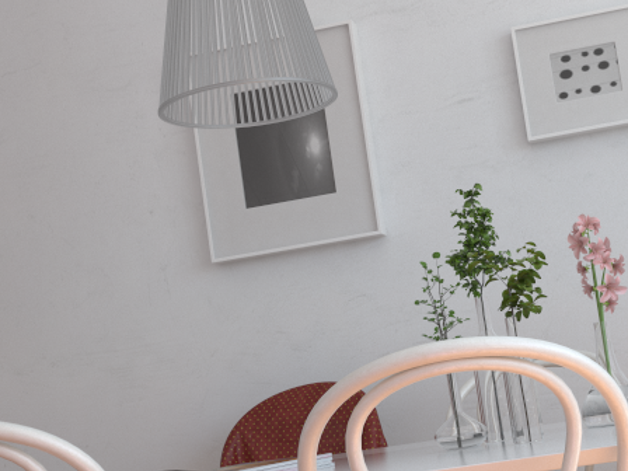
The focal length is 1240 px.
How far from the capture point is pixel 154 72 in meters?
3.20

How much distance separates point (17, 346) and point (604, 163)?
5.07ft

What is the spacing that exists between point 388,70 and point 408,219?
14.4 inches

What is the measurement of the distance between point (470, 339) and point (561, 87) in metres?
1.64

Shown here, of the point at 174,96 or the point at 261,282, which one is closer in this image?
the point at 174,96

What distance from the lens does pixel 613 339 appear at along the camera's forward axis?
2.81m

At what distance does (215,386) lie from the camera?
308 centimetres

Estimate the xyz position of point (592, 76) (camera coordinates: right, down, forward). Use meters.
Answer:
(0.64, -0.37, 2.84)

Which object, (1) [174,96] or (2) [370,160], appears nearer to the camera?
(1) [174,96]

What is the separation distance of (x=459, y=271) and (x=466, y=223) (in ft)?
0.26

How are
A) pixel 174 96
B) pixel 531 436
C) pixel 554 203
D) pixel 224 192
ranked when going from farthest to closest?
1. pixel 224 192
2. pixel 554 203
3. pixel 174 96
4. pixel 531 436

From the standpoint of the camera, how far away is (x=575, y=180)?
287 centimetres

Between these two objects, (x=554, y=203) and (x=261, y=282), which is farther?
(x=261, y=282)

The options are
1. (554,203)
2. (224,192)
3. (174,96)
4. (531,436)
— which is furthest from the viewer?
(224,192)

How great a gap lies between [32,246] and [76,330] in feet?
0.81

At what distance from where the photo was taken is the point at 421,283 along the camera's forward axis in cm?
296

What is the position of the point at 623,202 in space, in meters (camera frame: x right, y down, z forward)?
(0.72, -0.08, 2.83)

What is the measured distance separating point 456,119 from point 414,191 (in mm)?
198

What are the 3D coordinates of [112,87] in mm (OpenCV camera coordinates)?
(-503, -372, 3233)

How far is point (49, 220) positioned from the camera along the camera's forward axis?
325 cm

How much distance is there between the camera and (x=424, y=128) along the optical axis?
2989mm

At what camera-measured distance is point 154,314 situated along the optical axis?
10.3 ft

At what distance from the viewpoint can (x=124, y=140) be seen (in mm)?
3211
